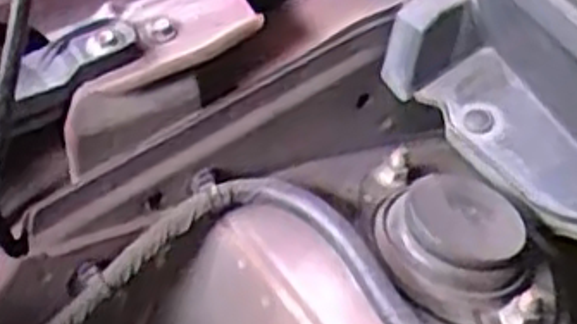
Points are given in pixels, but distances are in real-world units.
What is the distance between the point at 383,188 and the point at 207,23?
0.436 ft

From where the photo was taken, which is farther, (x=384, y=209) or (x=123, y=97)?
(x=384, y=209)

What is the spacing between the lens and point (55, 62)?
49.8 cm

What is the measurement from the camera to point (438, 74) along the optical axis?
1.792 feet

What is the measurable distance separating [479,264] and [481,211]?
0.102 ft

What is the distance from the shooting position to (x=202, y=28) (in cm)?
51.6

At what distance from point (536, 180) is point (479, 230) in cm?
3.8

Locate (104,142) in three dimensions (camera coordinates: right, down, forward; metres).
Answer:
(-0.089, -0.010, 0.494)

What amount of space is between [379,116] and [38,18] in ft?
0.663

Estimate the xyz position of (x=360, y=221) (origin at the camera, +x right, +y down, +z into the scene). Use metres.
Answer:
(0.037, 0.030, 0.530)

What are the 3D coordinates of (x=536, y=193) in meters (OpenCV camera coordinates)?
(0.119, 0.015, 0.498)

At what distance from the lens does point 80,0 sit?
0.507 meters

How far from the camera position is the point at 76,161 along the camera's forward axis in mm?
494

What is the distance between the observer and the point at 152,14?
522 mm

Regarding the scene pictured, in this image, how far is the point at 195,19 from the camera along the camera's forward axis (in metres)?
0.525

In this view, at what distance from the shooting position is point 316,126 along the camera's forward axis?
56.9cm

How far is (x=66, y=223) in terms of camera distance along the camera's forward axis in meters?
0.506

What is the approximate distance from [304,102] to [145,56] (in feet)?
0.312

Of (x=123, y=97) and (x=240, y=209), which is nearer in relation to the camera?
(x=123, y=97)

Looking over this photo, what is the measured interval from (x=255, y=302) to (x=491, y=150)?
146 millimetres

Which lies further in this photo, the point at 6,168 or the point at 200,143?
the point at 200,143
